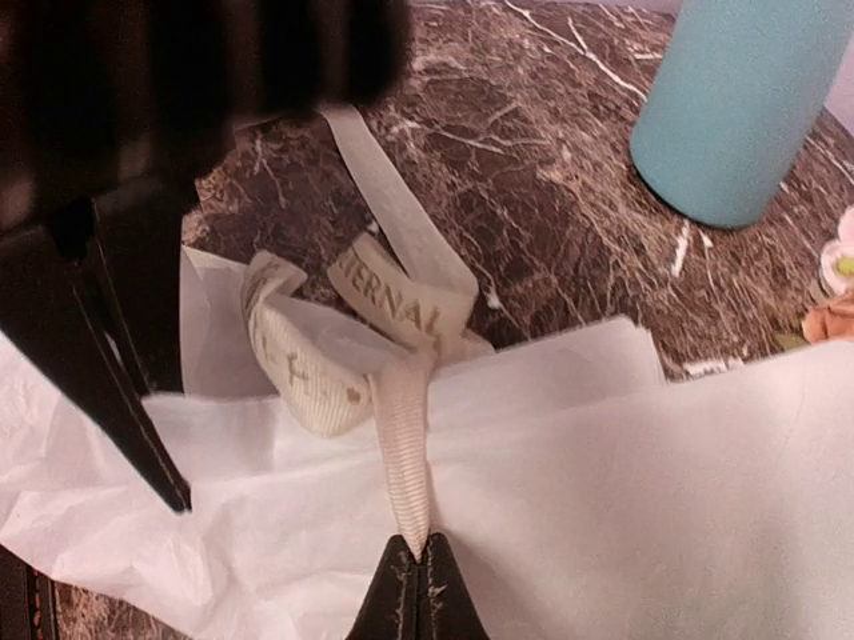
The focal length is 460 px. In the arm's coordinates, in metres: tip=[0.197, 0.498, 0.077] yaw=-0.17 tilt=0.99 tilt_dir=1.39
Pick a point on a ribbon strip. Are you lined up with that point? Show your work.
Ribbon strip: pixel (419, 303)
Going straight down, the gripper lands at: (414, 558)
Error right in the image ≈ 0.002 m
Error up in the image ≈ 0.097 m
Image right, in the arm's axes = (cos(yaw), sin(yaw)) = (cos(-0.17), sin(-0.17)) = (0.986, -0.169)
Image up, in the arm's axes = (-sin(yaw), cos(yaw)) = (0.169, 0.986)
Move = error right · image right + error up · image up = 0.002 · (0.986, -0.169) + 0.097 · (0.169, 0.986) = (0.018, 0.095) m
New position = tip + move = (0.197, 0.498) + (0.018, 0.095) = (0.215, 0.593) m
Distance to move = √(0.018² + 0.095²) = 0.097 m
Lined up (within 0.02 m)? 0.097 ≥ 0.02, so no
